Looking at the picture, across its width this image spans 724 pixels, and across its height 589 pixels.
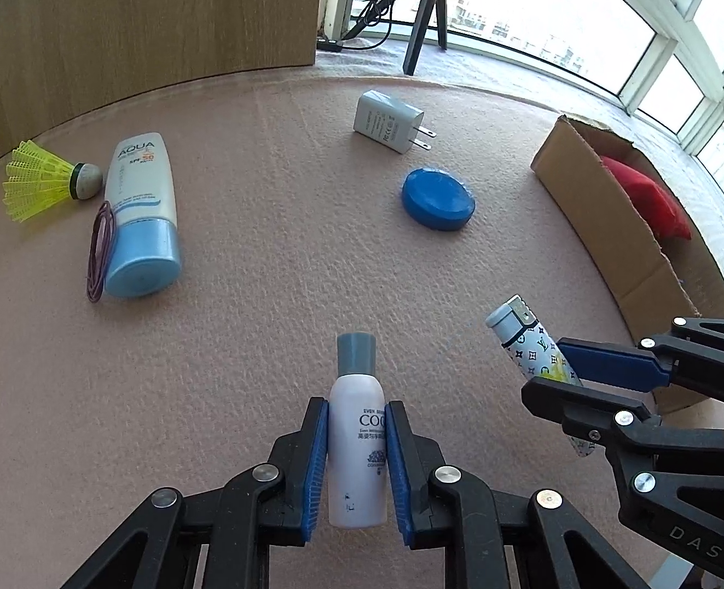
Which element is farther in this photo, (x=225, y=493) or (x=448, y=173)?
(x=448, y=173)

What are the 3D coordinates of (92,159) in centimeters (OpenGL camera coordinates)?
(-22.7, 12.1, -20.1)

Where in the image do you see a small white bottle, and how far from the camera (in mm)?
(358,439), 106 mm

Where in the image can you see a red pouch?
(649, 199)

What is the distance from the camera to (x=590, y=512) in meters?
0.131

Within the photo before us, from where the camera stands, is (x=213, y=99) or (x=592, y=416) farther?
(x=213, y=99)

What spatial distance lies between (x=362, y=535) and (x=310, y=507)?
0.069m

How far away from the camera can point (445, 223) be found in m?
0.204

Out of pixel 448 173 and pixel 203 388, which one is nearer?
pixel 203 388

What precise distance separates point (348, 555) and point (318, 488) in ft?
0.201

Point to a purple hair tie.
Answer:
(98,247)

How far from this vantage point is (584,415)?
0.097m

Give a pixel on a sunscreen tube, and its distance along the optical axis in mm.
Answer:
[141, 202], 150 mm

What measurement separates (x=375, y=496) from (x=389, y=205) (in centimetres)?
17.0

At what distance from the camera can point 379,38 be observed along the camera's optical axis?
0.412 m

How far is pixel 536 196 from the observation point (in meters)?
0.256

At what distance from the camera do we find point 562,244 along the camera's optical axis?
0.763 feet

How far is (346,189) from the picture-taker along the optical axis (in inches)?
8.42

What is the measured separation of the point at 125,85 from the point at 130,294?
0.932 feet

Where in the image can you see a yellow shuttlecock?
[44, 179]

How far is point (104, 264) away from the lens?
13.0 centimetres

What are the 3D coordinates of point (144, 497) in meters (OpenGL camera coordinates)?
(-0.097, -0.087, -0.106)

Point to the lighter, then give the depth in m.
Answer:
(523, 338), 0.129 m
